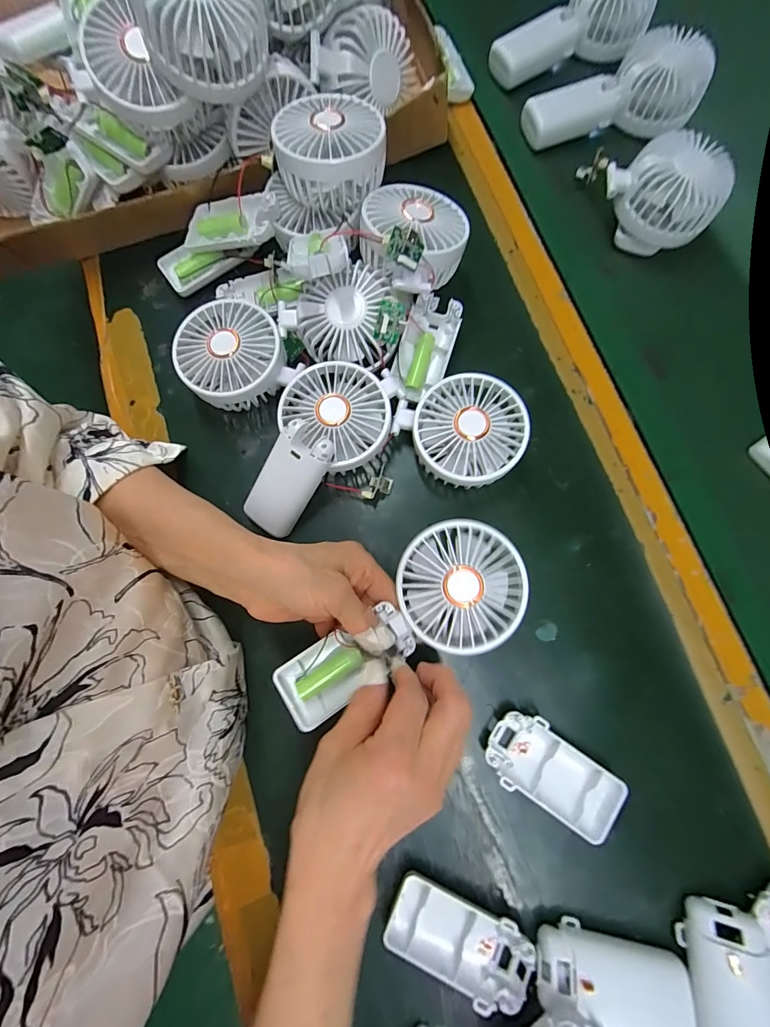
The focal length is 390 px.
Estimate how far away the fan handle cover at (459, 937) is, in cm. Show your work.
Opposite edges: (389, 915), (529, 985)
Real size ≈ 10.6 cm
Apparent size = √((529 − 389)² + (985 − 915)²) = 157 px
Depth = focal length × real size ÷ apparent size = 390 × 10.6 ÷ 157 = 26.3 cm
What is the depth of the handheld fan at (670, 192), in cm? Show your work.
Opposite edges: (606, 178), (735, 178)
Real size ≈ 11.7 cm
Apparent size = 735 − 606 = 129 px
Depth = focal length × real size ÷ apparent size = 390 × 11.7 ÷ 129 = 35.4 cm
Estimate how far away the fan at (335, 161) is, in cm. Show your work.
Opposite edges: (331, 93), (332, 214)
Real size ≈ 9.5 cm
Apparent size = √((332 − 331)² + (214 − 93)²) = 121 px
Depth = focal length × real size ÷ apparent size = 390 × 9.5 ÷ 121 = 30.6 cm
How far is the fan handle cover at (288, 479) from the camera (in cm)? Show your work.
Opposite edges: (326, 438), (270, 535)
Real size ≈ 8.7 cm
Apparent size = √((326 − 270)² + (535 − 438)²) = 112 px
Depth = focal length × real size ÷ apparent size = 390 × 8.7 ÷ 112 = 30.3 cm
